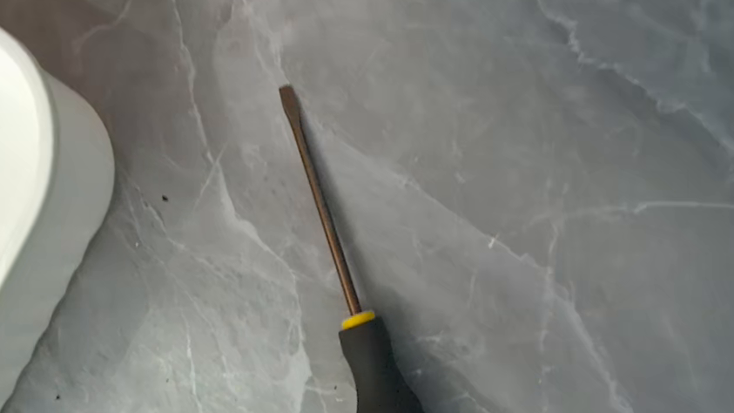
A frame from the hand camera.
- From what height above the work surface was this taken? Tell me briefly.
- The lens's height over the work surface is 0.243 meters.
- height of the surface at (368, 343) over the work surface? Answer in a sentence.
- Relative to the work surface, the height of the surface at (368, 343) is 0.015 meters.
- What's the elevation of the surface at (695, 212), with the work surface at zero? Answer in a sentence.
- Relative to the work surface, the height of the surface at (695, 212) is 0.000 meters.
